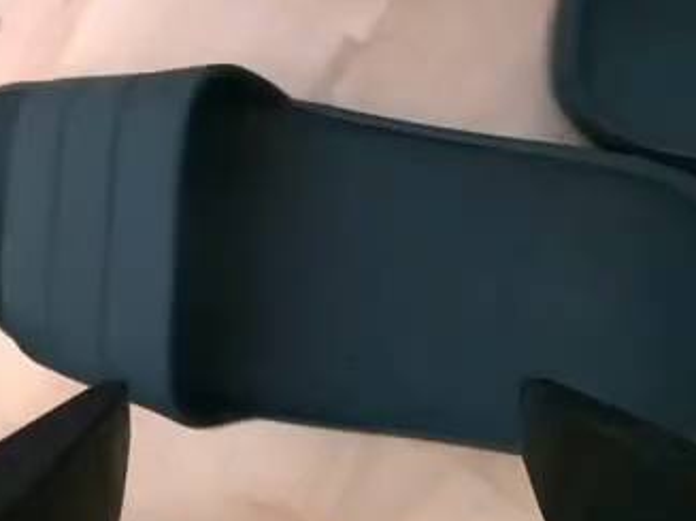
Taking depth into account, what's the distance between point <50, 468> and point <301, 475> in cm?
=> 15.0 centimetres.
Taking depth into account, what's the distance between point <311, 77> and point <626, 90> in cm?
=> 8.8 centimetres.
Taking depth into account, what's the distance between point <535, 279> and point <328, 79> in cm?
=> 8.4 centimetres.
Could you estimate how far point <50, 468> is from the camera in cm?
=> 7.0 centimetres.
